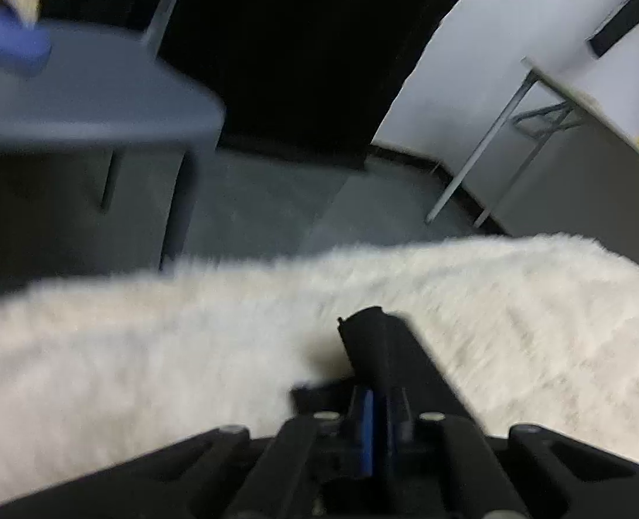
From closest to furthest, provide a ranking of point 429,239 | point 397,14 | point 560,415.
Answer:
point 560,415, point 397,14, point 429,239

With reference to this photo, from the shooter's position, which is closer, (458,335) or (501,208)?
(458,335)

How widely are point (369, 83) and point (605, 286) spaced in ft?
3.976

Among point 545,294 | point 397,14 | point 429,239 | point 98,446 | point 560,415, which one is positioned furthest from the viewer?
point 429,239

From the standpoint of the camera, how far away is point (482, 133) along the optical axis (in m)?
1.843

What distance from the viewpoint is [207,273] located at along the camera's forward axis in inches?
9.74

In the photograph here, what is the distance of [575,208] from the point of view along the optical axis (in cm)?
147.4

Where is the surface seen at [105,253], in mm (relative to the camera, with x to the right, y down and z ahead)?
(-440, -19, 822)

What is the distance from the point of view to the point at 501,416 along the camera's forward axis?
21.9cm

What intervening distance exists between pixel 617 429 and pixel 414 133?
1.754 meters

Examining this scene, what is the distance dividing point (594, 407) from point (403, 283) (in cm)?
17.1

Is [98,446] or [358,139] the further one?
[358,139]

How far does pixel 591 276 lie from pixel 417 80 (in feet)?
4.696

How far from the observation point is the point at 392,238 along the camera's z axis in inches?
55.31

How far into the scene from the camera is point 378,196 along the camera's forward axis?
5.229 feet

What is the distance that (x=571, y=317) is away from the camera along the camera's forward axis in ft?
1.063

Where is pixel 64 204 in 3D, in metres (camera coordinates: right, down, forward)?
(-0.581, -0.134, 0.866)

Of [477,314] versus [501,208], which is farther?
[501,208]

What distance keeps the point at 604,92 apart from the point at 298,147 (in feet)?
3.962

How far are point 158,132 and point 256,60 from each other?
3.106ft

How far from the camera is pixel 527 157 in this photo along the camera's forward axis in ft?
5.366

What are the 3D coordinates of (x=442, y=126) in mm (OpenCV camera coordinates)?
(542, -613, 1870)

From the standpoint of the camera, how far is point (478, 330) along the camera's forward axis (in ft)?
0.847
